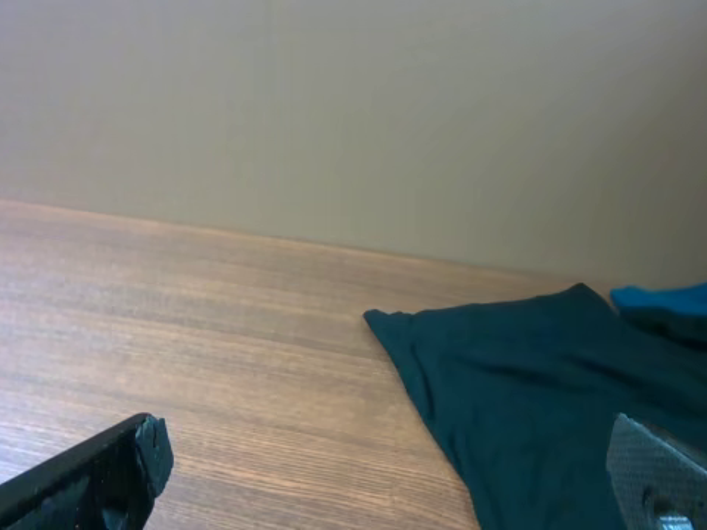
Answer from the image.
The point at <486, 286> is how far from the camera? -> approx. 56.9 cm
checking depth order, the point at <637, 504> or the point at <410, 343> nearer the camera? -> the point at <637, 504>
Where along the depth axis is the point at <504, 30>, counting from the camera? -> approx. 50.0 cm
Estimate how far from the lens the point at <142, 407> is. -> approx. 36.0 cm
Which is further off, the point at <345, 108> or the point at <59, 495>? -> the point at <345, 108>
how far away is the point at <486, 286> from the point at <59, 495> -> approx. 54.0 cm
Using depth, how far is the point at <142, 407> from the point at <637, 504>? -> approx. 34.9 cm
